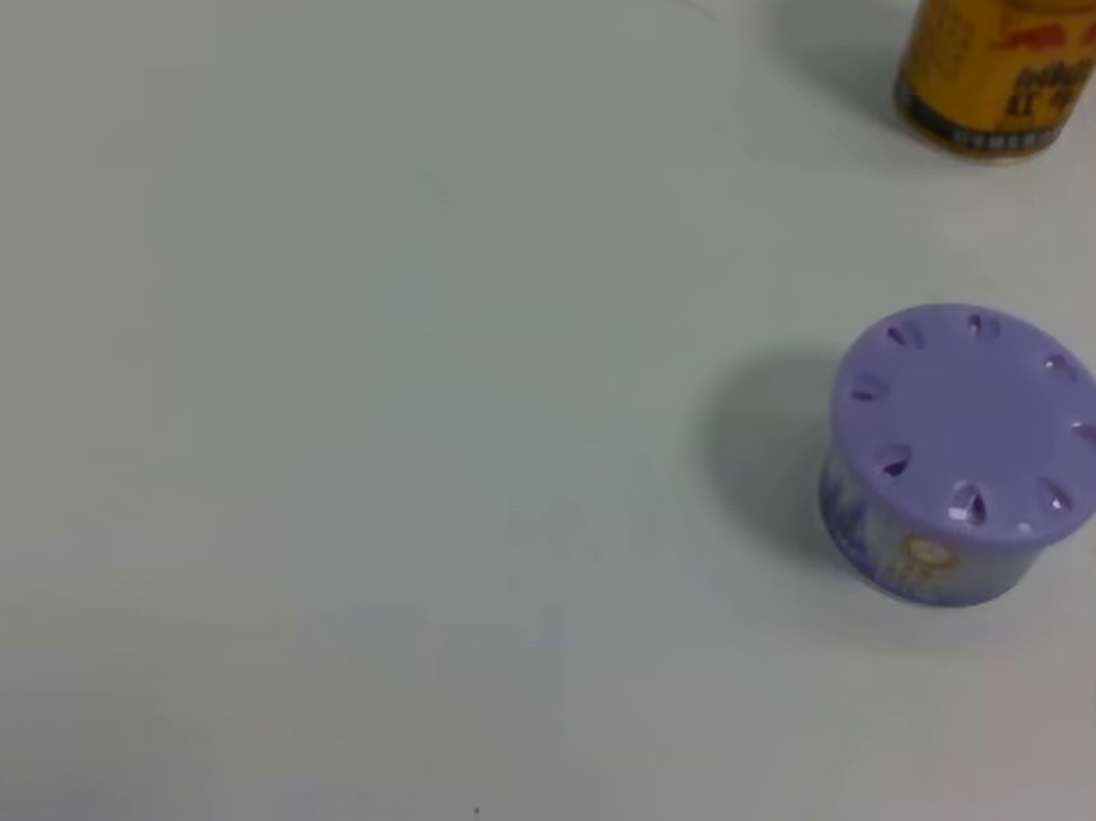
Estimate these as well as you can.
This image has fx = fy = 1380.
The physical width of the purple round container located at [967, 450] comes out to 9 centimetres.
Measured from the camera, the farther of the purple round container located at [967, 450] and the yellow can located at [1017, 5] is the yellow can.
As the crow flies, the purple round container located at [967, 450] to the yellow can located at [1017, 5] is 17 centimetres.
